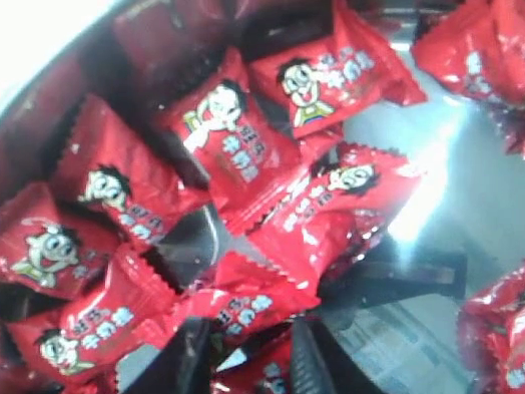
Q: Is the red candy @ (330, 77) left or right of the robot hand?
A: right
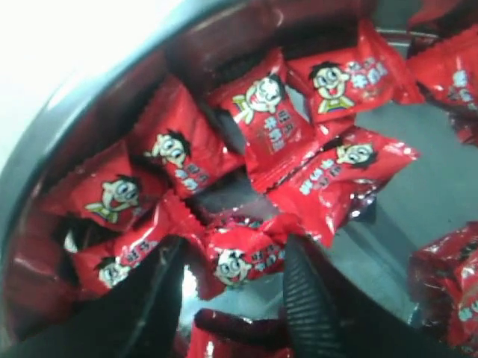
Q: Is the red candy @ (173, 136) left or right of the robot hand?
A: left
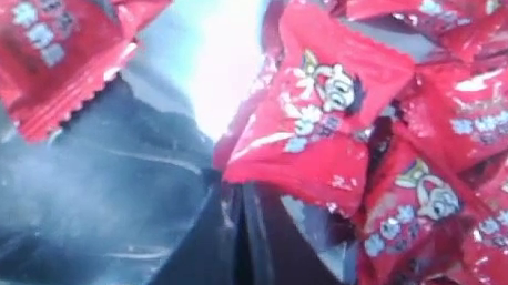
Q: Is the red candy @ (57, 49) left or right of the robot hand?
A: left
